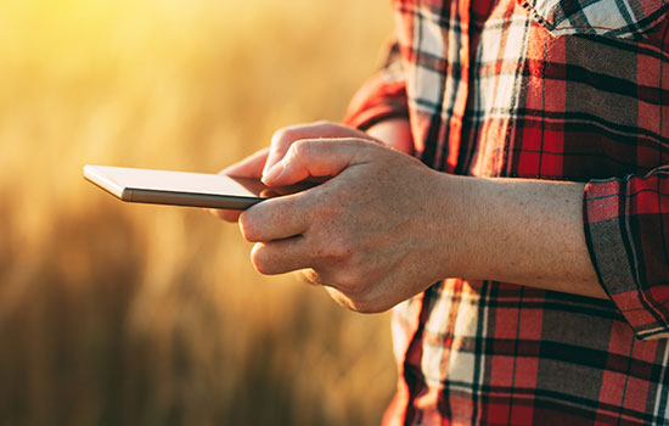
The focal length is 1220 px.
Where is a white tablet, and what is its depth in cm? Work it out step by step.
Location: (184, 188)
Edges: (84, 175), (310, 185)
Size in pixels = sqrt((310 - 84)**2 + (185 - 175)**2) = 226 px
Real size ~ 12.5 cm
Distance = focal length * real size / size in pixels = 1220 * 12.5 / 226 = 67.5 cm
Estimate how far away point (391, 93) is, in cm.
87.5
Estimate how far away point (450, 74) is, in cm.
76.3
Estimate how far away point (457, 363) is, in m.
0.724
